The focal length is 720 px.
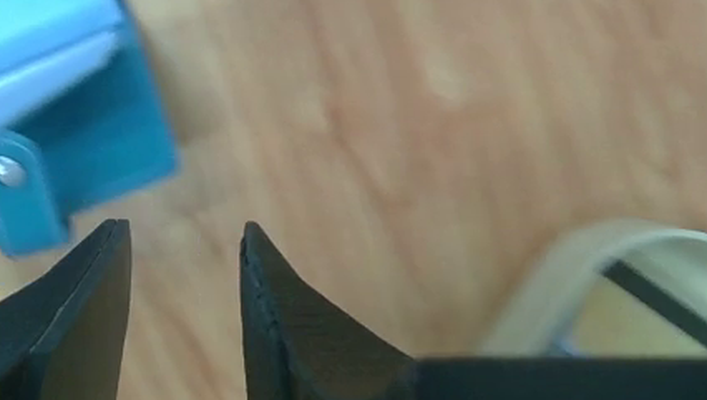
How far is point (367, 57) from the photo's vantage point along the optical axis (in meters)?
0.284

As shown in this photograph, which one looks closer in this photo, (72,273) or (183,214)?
(72,273)

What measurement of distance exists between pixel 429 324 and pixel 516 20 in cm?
12.4

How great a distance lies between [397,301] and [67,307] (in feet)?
0.697

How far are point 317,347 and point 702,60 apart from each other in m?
0.266

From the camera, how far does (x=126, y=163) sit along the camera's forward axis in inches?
8.96

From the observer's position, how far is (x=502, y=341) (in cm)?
28.8

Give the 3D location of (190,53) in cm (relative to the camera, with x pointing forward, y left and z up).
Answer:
(27.5, 6.5, 5.8)

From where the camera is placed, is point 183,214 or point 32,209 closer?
point 32,209

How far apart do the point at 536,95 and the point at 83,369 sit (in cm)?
22.9

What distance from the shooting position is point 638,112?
301mm

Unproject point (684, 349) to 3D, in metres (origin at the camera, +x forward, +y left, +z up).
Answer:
(0.292, -0.117, -0.053)

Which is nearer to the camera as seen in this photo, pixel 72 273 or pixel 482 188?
pixel 72 273

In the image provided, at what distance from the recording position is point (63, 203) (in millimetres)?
221

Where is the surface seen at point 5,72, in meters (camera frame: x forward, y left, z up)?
(0.249, 0.131, 0.048)

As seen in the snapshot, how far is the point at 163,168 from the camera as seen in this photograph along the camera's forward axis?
22.8 centimetres

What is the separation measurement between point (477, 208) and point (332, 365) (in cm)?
22.5

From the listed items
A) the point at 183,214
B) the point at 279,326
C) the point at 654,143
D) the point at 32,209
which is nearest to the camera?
the point at 279,326

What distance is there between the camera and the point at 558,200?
301 millimetres

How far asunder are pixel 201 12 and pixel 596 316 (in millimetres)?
188

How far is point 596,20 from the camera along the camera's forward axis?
0.294 m

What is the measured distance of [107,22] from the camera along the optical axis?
25.5 centimetres

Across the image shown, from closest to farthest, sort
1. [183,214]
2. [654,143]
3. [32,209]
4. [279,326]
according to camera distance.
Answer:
[279,326] < [32,209] < [183,214] < [654,143]
